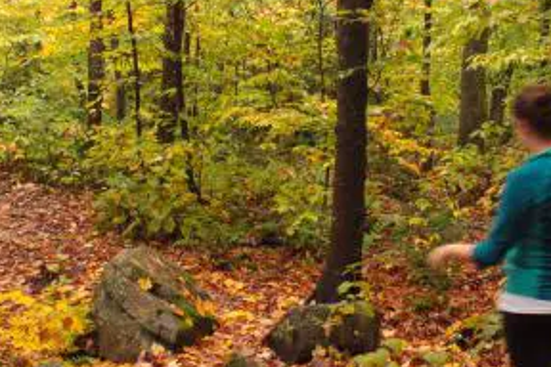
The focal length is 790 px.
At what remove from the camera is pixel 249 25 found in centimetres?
1271

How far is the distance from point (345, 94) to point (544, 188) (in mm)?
4646

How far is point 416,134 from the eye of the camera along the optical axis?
43.3 ft

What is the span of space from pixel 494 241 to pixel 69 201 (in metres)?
13.1

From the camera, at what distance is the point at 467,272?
1017 centimetres

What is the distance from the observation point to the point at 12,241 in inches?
506

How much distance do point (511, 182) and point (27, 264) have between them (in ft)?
30.2

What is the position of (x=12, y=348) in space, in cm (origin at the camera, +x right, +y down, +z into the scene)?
(-251, 159, 772)

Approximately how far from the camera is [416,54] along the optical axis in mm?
12988

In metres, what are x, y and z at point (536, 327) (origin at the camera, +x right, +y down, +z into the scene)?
(1.23, 0.68, 3.63)

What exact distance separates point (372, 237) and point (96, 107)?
9.56 metres

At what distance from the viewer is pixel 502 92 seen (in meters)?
14.3

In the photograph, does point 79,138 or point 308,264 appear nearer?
point 308,264

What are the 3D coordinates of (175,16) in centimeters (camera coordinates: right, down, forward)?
(-161, -270, 1304)

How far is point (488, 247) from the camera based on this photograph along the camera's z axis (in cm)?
368

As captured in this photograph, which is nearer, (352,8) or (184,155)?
(352,8)

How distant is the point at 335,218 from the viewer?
8420mm

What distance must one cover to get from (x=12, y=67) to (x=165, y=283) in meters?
16.9

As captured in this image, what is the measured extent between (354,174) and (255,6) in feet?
19.4

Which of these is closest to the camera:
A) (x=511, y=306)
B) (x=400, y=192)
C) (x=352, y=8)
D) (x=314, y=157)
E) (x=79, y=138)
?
(x=511, y=306)

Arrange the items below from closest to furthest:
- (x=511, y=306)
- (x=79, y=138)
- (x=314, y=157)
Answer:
(x=511, y=306), (x=314, y=157), (x=79, y=138)

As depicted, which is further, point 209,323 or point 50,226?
point 50,226

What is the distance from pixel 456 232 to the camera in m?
10.2
